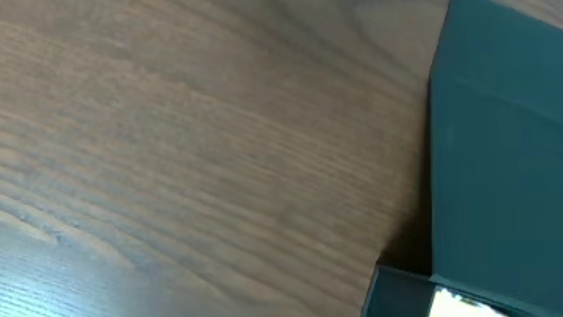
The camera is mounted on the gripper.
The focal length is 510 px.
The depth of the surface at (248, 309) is 38.4 cm.
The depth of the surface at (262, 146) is 39.6 cm.
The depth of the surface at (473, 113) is 43.1 cm.
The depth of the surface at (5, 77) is 35.1 cm.
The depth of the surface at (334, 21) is 41.9 cm.
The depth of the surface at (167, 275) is 37.0 cm.
